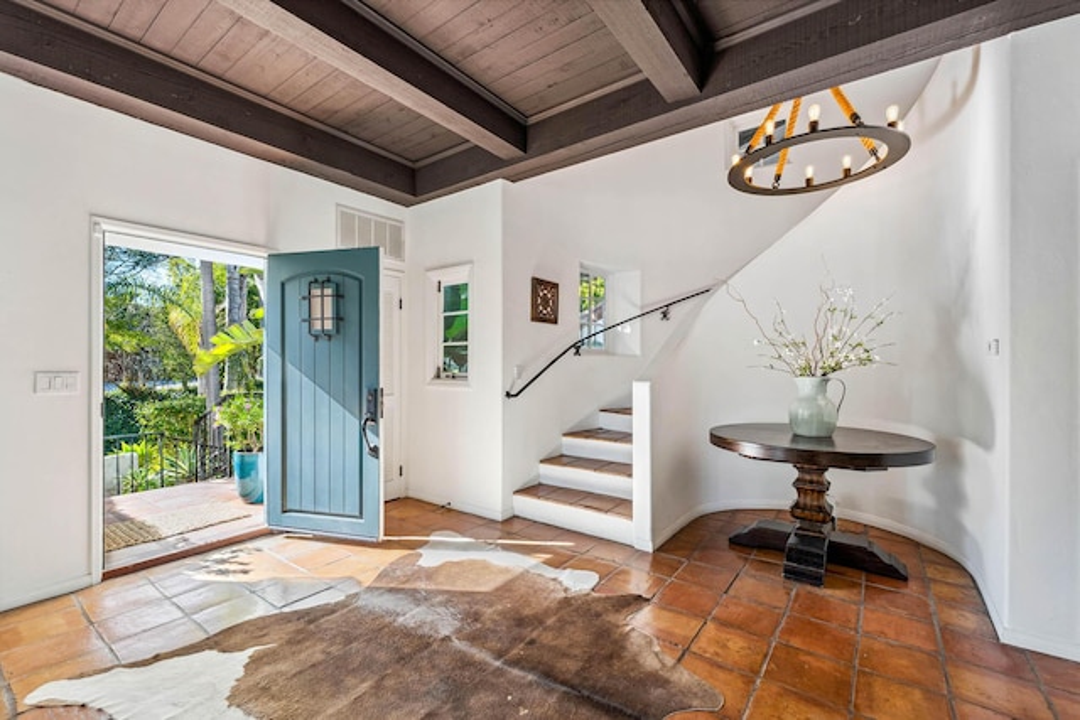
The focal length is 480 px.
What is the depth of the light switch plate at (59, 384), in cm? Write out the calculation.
Edge pixels: (33, 382), (80, 382)
Actual size ≈ 25.4 cm
Apparent size = 80 - 33 = 47 px
Depth = focal length × actual size / apparent size = 480 × 25.4 / 47 = 259.4 cm
